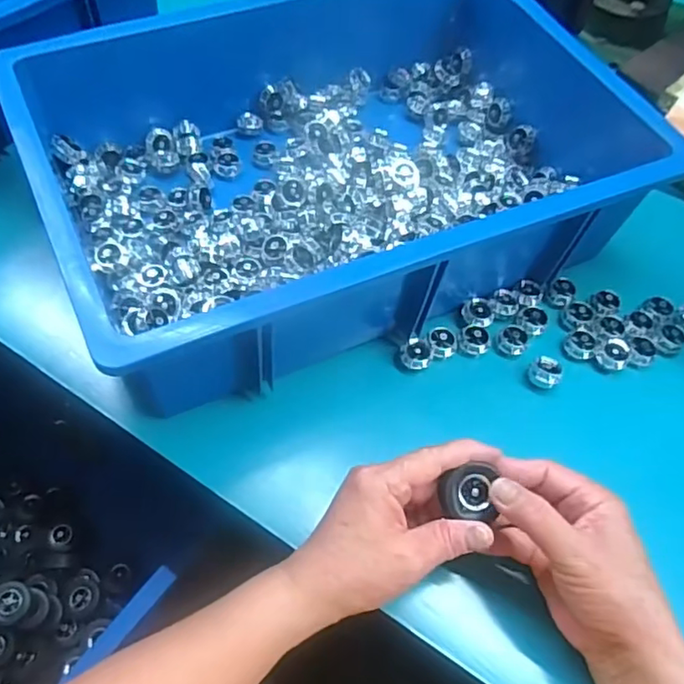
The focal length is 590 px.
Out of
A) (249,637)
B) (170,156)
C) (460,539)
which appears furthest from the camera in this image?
(170,156)

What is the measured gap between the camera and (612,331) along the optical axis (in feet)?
1.617

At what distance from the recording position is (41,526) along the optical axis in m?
0.589

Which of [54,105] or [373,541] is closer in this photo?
[373,541]

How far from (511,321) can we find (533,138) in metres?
0.201

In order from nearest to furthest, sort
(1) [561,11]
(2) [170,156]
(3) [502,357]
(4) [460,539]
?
(4) [460,539] → (3) [502,357] → (2) [170,156] → (1) [561,11]

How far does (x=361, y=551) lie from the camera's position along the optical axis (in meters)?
0.316

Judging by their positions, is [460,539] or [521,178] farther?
[521,178]

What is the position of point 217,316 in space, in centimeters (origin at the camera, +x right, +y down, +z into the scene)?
(-7.3, -1.4, 34.4)

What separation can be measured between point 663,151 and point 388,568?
0.375 m

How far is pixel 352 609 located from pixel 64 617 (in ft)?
1.205

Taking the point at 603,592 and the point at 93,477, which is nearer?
the point at 603,592

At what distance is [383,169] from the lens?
21.11 inches

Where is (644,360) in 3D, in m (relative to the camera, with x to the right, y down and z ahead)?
(0.237, 0.016, 0.482)

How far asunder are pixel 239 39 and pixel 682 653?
60.3 centimetres

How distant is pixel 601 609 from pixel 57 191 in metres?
0.409

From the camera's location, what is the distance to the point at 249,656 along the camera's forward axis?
299 mm

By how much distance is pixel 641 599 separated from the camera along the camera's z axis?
30.9 cm

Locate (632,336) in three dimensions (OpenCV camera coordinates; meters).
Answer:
(0.233, -0.003, 0.495)

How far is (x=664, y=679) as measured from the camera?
29.6cm

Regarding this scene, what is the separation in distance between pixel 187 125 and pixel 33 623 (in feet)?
1.587

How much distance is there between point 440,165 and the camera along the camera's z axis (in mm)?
566

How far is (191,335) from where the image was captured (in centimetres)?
33.4
